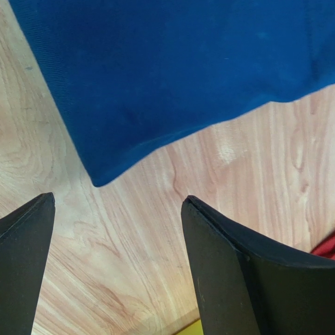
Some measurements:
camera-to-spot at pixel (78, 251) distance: 0.207 m
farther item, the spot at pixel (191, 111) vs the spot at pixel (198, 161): The spot at pixel (198, 161)
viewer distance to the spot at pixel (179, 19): 0.140 m
